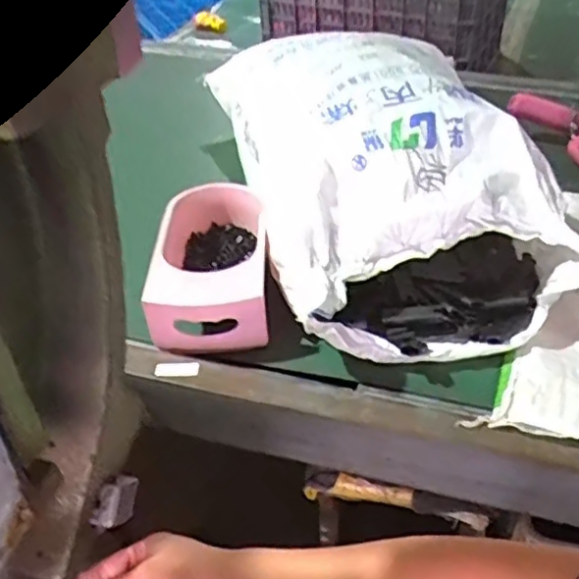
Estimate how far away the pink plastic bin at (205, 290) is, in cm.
95.5
